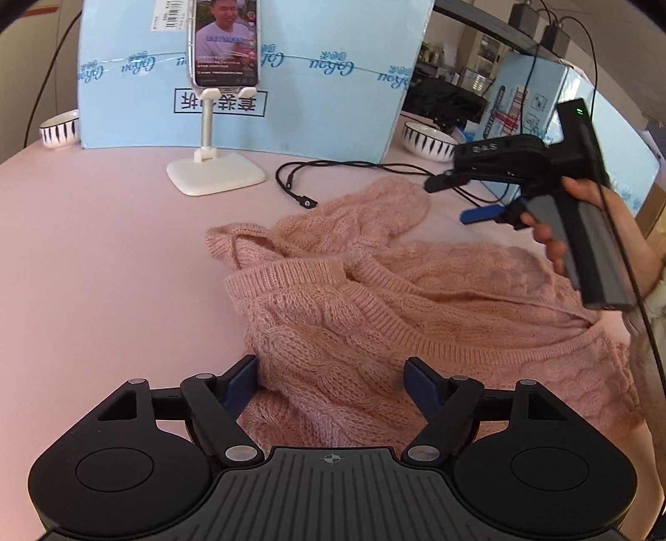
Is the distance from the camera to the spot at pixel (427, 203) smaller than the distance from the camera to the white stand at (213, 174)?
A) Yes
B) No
B)
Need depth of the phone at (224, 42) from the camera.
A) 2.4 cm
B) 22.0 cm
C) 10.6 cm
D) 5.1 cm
B)
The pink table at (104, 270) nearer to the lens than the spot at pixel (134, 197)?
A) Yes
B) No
A)
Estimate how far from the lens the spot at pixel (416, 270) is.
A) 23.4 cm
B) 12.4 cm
A)
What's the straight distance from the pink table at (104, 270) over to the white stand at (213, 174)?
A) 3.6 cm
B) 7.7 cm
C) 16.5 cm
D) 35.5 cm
C)
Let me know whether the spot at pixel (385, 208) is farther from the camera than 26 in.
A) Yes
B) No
B)
